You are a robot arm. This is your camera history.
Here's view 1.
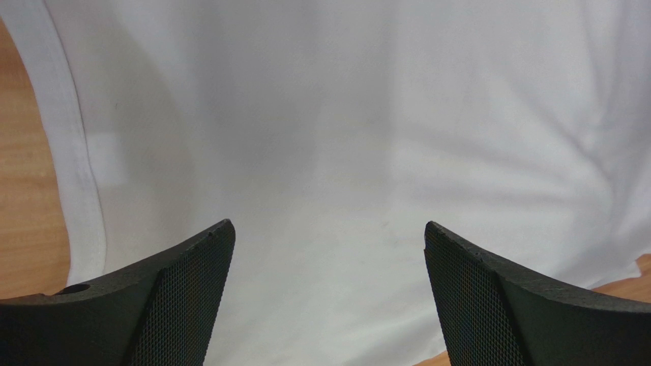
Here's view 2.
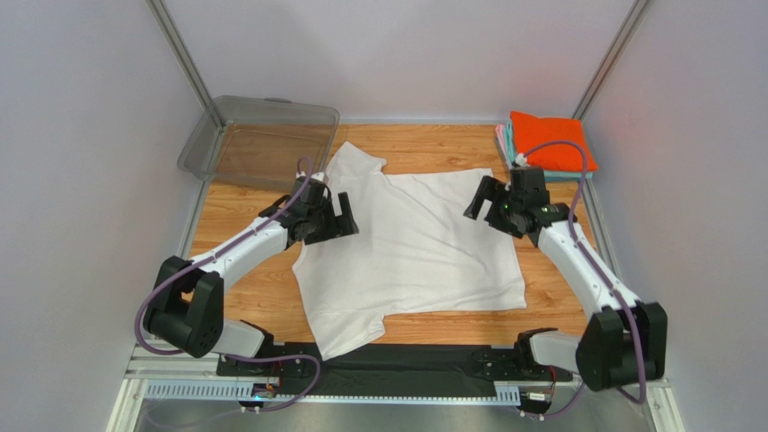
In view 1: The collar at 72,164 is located 12.9 centimeters from the end effector's fingertips.
